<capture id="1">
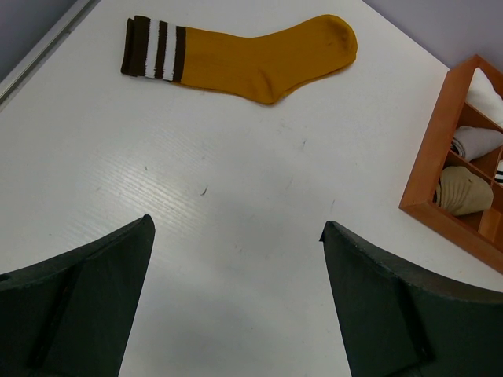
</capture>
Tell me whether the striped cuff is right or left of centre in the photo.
Left.

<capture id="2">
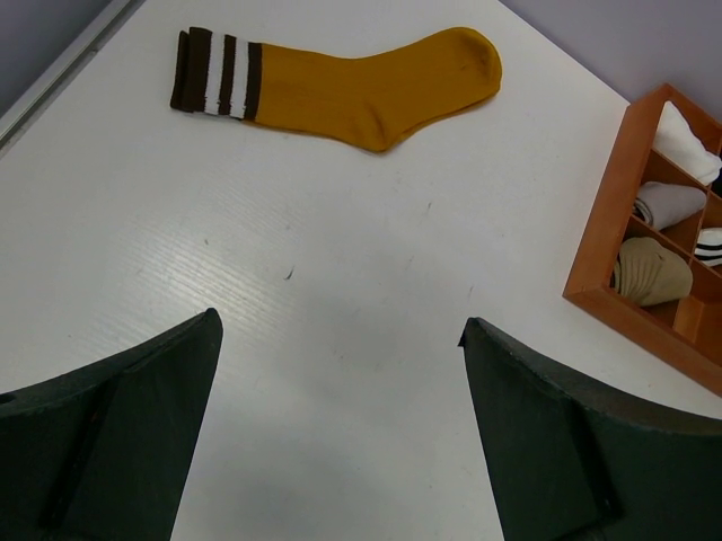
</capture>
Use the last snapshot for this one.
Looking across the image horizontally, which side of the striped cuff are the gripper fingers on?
Right.

